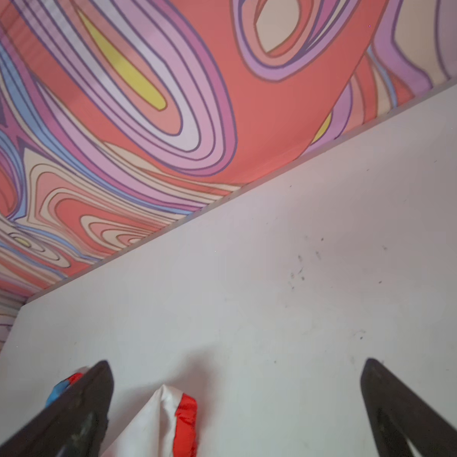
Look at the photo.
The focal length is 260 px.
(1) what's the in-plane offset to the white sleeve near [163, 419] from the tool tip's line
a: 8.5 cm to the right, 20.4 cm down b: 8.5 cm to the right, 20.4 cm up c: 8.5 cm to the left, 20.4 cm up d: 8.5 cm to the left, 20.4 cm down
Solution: d
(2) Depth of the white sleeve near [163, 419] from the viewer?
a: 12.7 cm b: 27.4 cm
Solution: b
